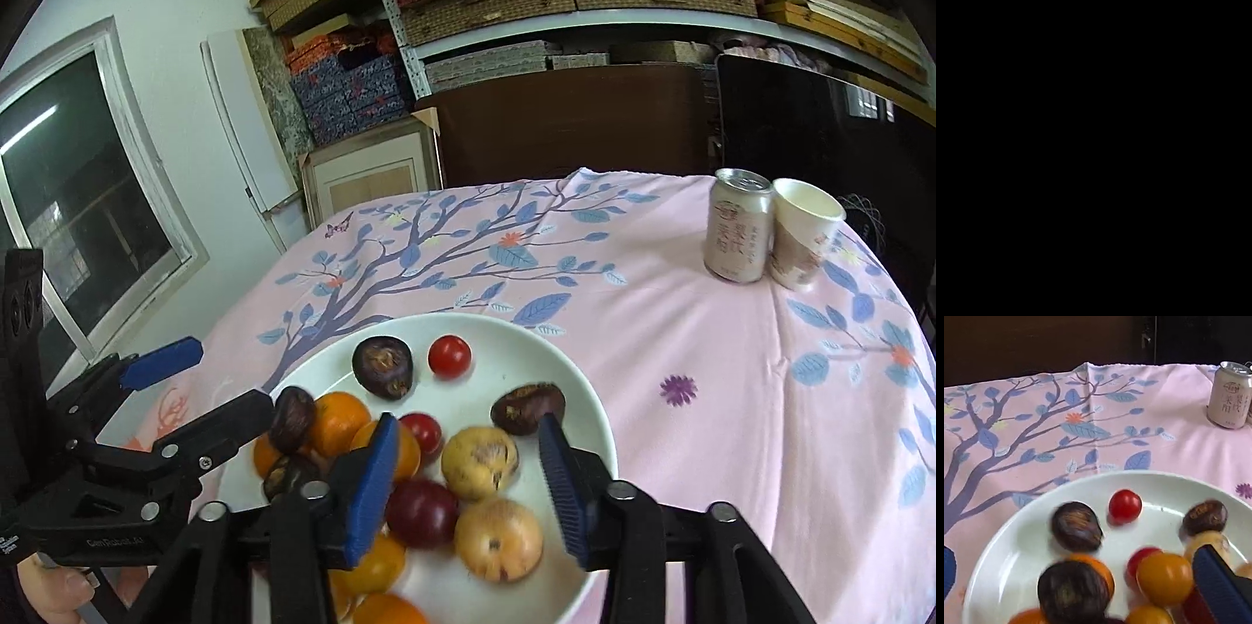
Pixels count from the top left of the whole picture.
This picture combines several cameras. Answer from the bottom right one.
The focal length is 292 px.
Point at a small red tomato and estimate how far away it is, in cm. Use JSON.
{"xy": [1124, 505], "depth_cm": 24.7}
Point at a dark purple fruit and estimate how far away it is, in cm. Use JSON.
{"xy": [1076, 519], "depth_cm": 22.5}
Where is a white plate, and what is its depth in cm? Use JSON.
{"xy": [1001, 563], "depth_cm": 20.8}
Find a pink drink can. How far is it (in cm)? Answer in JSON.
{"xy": [1230, 395], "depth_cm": 36.3}
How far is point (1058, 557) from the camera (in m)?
0.231
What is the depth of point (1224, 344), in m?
0.995
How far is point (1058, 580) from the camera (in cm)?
15.3
